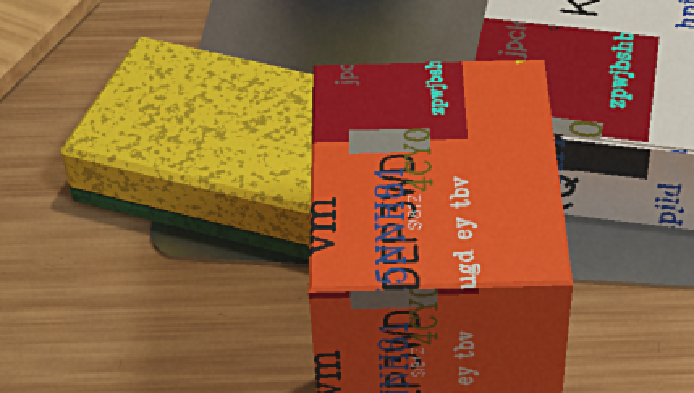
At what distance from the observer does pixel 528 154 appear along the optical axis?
382mm

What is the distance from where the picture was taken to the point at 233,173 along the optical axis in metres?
0.520

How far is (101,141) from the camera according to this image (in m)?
0.532

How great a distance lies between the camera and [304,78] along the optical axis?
550 mm

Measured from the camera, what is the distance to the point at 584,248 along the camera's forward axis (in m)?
0.525

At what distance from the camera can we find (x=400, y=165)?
0.381 m

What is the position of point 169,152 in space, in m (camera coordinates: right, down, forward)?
(-0.058, -0.014, 0.527)

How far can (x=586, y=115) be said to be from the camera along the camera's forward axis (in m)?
0.517

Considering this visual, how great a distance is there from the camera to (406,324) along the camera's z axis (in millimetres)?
363

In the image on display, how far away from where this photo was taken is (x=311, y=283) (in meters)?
0.356
